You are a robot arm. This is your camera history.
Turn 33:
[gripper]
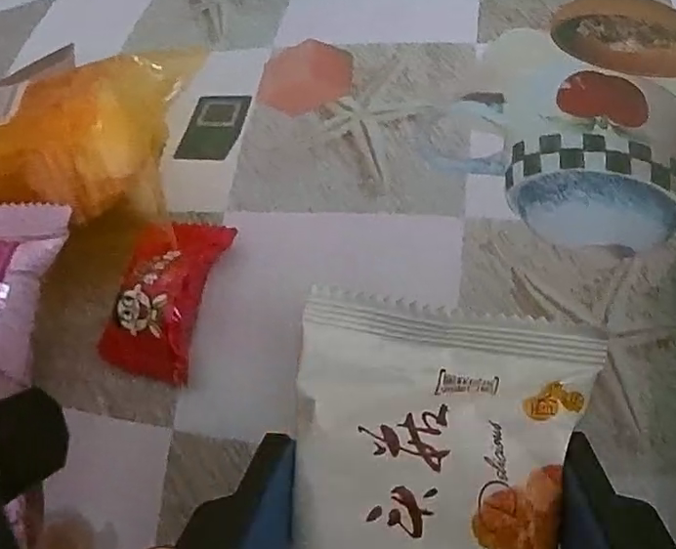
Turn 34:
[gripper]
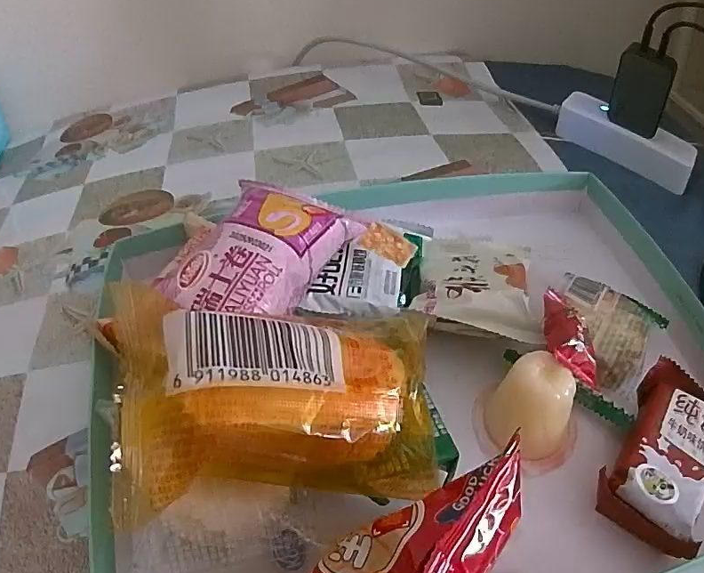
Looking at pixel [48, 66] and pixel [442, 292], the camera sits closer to pixel [442, 292].
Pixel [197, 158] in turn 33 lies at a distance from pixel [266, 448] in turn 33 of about 0.099 meters.
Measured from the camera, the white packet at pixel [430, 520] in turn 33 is 0.098 meters away.
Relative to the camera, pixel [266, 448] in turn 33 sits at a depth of 0.108 meters.
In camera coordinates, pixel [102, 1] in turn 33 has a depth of 0.233 meters.
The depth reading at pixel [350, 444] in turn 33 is 0.108 meters.
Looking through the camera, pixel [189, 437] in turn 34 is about 0.137 meters away.
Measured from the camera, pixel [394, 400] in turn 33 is 0.110 meters away.
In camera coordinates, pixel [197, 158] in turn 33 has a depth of 0.176 meters.
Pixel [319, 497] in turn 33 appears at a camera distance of 0.105 meters.
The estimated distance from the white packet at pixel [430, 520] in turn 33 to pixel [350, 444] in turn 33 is 0.021 meters.
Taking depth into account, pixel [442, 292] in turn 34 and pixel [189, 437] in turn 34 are 0.140 meters apart.
